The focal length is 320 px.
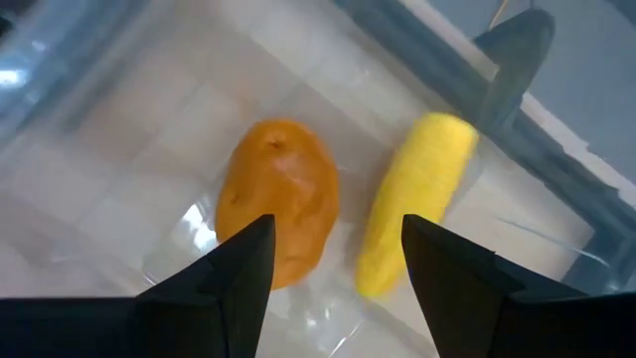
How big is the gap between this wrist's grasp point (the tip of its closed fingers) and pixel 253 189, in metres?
0.065

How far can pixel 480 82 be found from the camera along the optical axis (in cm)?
21.1

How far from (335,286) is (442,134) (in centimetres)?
12.0

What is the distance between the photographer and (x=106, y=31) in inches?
7.78

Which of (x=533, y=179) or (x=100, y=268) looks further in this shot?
(x=533, y=179)

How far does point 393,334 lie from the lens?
22.6 cm

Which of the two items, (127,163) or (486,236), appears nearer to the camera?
(127,163)

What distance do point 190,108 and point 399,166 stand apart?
0.135 meters

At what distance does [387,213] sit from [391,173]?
0.024 metres

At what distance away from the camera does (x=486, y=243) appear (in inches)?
9.12

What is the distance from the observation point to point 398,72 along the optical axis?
21.9 cm

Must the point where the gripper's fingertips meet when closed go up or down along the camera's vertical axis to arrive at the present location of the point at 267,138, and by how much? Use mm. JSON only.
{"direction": "up", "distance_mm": 38}

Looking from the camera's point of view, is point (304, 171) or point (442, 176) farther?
point (442, 176)

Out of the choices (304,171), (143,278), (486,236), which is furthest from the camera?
(486,236)

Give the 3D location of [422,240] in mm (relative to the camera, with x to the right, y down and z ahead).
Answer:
(29, 17, 89)

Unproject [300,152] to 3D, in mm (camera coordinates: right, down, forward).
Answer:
(-8, -12, 163)

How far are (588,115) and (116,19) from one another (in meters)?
0.331

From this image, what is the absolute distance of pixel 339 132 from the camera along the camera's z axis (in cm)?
21.6

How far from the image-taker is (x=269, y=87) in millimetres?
210

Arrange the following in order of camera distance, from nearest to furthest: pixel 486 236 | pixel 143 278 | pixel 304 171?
pixel 304 171 < pixel 143 278 < pixel 486 236

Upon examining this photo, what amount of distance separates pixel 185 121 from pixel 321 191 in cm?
10.5

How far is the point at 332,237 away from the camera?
0.219 metres

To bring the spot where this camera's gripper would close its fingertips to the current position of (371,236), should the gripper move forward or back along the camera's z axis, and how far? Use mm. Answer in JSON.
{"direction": "forward", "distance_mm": 87}

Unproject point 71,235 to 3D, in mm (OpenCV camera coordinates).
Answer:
(-153, 36, 200)

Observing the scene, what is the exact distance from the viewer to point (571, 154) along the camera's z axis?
220 mm

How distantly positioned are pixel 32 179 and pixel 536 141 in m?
0.322

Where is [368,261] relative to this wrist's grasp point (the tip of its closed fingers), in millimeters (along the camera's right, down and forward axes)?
(21, 33, 90)
